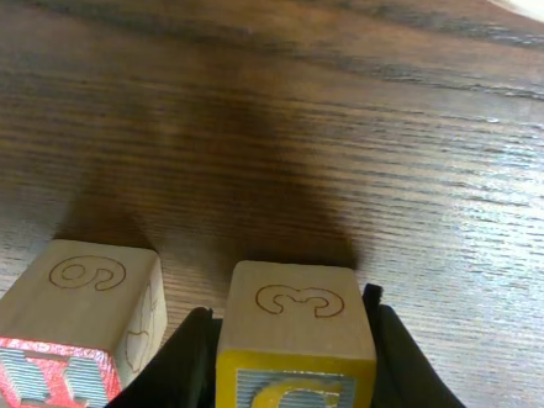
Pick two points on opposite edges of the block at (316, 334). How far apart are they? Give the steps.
True size ≈ 2.9 cm
Endpoints: (221, 334), (371, 334)
Size in pixels = 371 - 221 = 150 px
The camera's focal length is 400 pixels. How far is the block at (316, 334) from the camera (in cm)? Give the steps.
Distance from the camera = focal length * true size / size in pixels = 400 * 2.9 / 150 = 7.7 cm
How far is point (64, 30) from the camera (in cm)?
7.7
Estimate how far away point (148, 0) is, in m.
0.073
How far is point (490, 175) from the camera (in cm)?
8.5
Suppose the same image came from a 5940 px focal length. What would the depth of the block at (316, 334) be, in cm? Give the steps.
Distance from the camera = focal length * true size / size in pixels = 5940 * 2.9 / 150 = 114.8 cm
